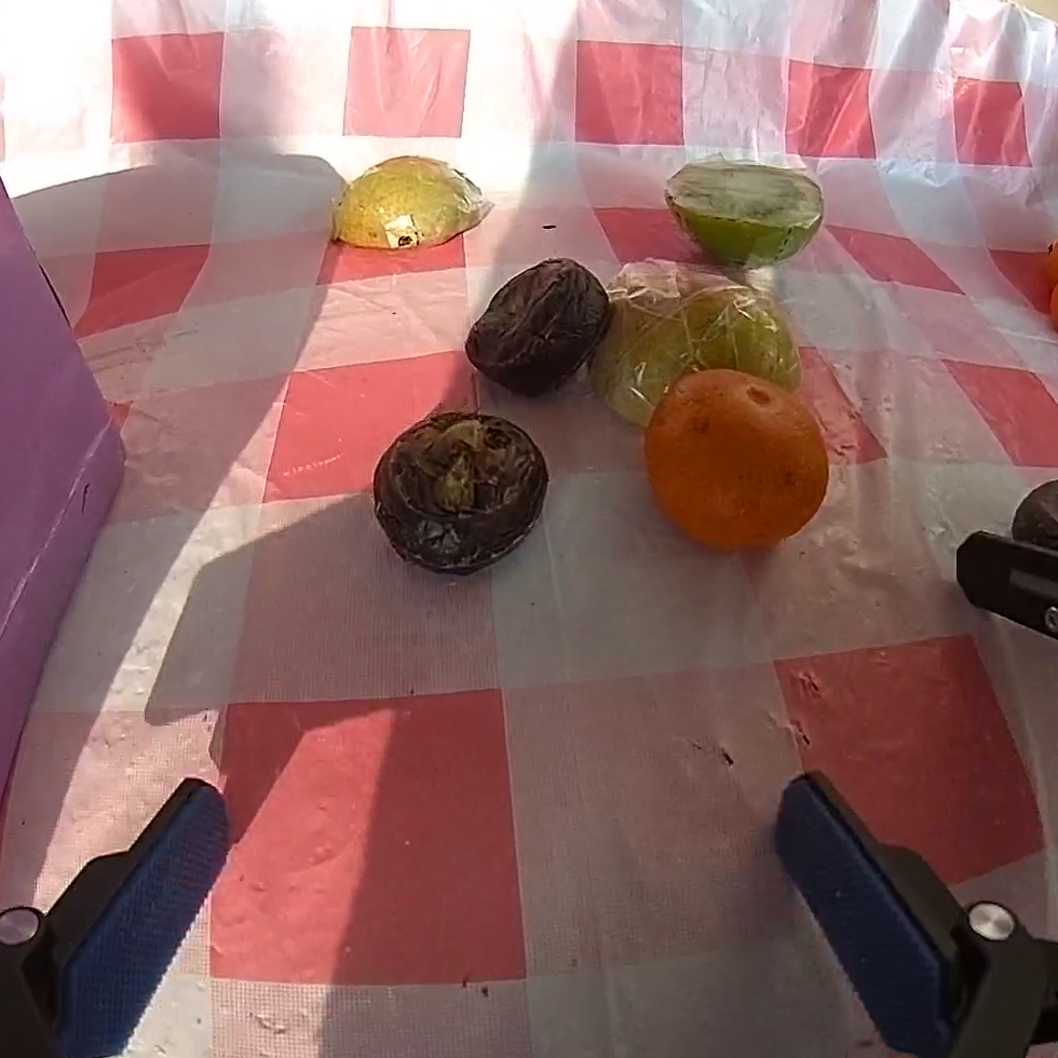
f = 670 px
Looking at a see-through print of this image from behind, is the green fruit at <744, 212> to the right or left of the dark wrinkled passion fruit at <462, 484>?
left
If a reach ended at the green fruit at <744, 212> instead of the dark round fruit at <540, 328>, which way must the arm go to fix it, left or right?
left
Someone says the green fruit at <744, 212> is nearer to the camera than the dark wrinkled passion fruit at <462, 484>. Are they right?
no
